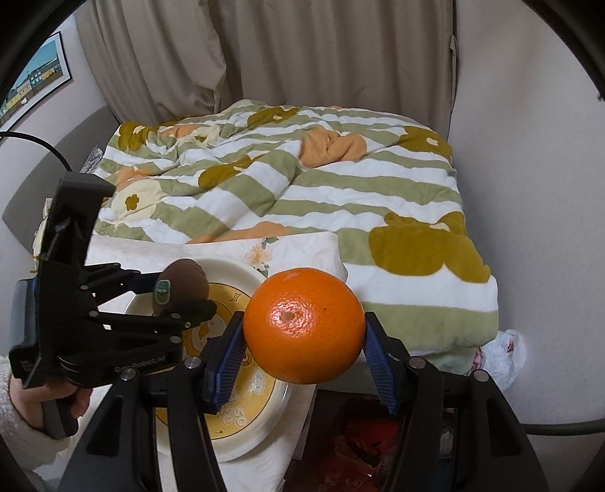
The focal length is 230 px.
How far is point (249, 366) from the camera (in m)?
0.186
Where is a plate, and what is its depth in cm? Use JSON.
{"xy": [259, 398], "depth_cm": 16.7}
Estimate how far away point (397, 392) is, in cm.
6.2
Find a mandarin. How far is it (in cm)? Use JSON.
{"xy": [303, 318], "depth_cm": 9.2}
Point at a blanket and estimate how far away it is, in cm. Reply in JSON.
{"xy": [253, 170], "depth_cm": 57.9}
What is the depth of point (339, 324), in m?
0.093
